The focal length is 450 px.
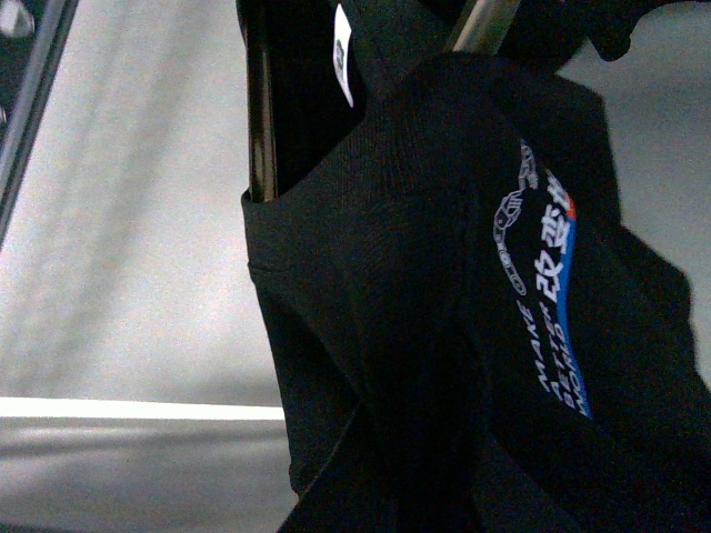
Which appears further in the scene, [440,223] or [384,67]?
[384,67]

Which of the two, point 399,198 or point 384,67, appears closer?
point 399,198

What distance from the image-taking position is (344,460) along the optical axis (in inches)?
2.56

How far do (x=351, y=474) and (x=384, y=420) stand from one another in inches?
0.41

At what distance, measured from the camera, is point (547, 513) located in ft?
0.192

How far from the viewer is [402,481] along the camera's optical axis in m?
0.065

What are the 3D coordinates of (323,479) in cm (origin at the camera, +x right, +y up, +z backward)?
(-0.4, -2.9, -6.2)

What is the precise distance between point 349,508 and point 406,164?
0.168 ft

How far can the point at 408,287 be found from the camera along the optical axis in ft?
0.219

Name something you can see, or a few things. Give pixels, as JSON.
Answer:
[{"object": "cloth", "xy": [444, 289]}]

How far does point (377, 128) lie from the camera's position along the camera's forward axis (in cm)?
7.9

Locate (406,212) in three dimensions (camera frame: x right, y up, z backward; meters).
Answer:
(0.008, 0.009, -0.068)

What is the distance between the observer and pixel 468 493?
0.200 feet

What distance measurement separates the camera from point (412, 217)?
6.7 cm

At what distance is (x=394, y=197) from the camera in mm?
70
